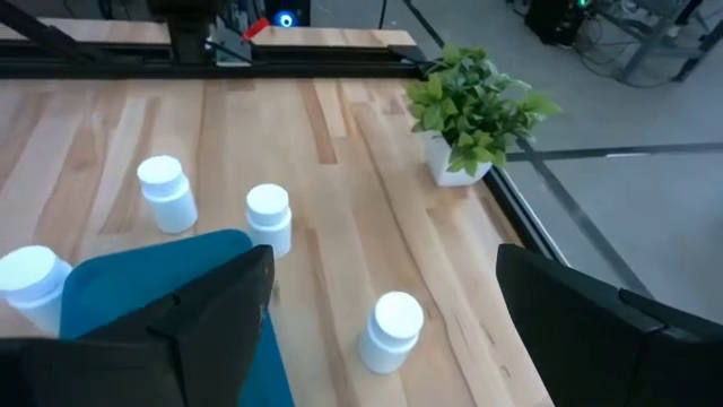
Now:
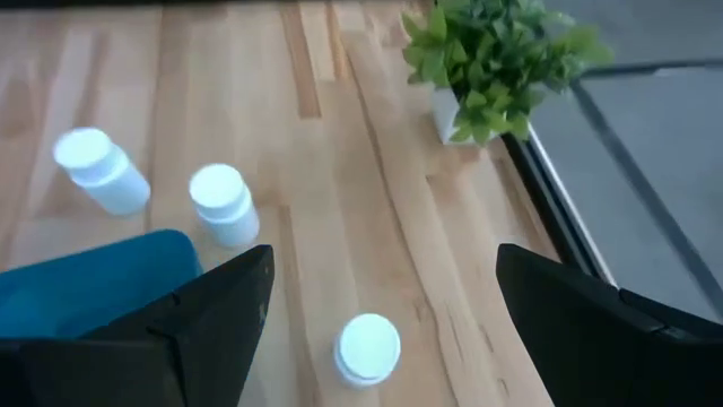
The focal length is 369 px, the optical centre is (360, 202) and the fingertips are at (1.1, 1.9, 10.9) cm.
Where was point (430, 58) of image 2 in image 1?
[430, 111]
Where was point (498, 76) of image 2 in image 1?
[480, 127]
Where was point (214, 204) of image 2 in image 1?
[265, 211]
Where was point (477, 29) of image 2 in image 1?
[462, 93]
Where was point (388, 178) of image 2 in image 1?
[395, 210]
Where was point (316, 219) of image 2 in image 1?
[338, 239]
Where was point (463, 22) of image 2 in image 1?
[452, 87]
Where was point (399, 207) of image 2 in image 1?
[406, 232]
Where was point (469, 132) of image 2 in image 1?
[461, 165]
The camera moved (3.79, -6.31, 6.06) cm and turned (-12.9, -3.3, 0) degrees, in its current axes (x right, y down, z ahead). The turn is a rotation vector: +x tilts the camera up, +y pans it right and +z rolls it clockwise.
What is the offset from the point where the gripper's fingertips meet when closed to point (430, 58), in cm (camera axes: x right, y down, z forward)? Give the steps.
In image 1: (430, 111)
Lens distortion: small
Corrected for the turn = (430, 111) rotated by (12.9, 3.3, 0) degrees = (460, 14)
Shift in y = 14 - 58 = -44 px
Pixels from centre = 14 - 202 = -188 px
Depth = (focal length · move down - pixels from centre · move ahead) / shift = (369 · (-6.31) - (-188) · 6.06) / (-44) = (-2328.39 - (-1139.28)) / (-44) = -1189.11 / (-44) = 27.0 cm
Right of the camera = (x - centre x) · depth / focal length = (430 - 360) · 27.0 / 369 = 5.1 cm
Down from the camera = (y - centre y) · depth / focal length = (58 - 202) · 27.0 / 369 = -10.5 cm
Offset = (right, down, depth) - fingertips = (5.1, -10.5, 27.0) - (1.1, 1.9, 10.9) = (4.0, -12.4, 16.1) cm
Between the fingers? no
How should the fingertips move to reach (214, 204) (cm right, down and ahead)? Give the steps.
In image 1: (265, 211)
Lens distortion: small
Corrected for the turn = (265, 211) rotated by (12.9, 3.3, 0) degrees = (286, 127)
Shift in y = 127 - 204 = -77 px
Pixels from centre = 127 - 202 = -75 px
Depth = (focal length · move down - pixels from centre · move ahead) / shift = (369 · (-6.31) - (-75) · 6.06) / (-77) = (-2328.39 - (-454.5)) / (-77) = -1873.89 / (-77) = 24.3 cm
Right of the camera = (x - centre x) · depth / focal length = (214 - 360) · 24.3 / 369 = -9.6 cm
Down from the camera = (y - centre y) · depth / focal length = (204 - 202) · 24.3 / 369 = 0.1 cm
Offset = (right, down, depth) - fingertips = (-9.6, 0.1, 24.3) - (1.1, 1.9, 10.9) = (-10.7, -1.8, 13.4) cm
Between the fingers? no
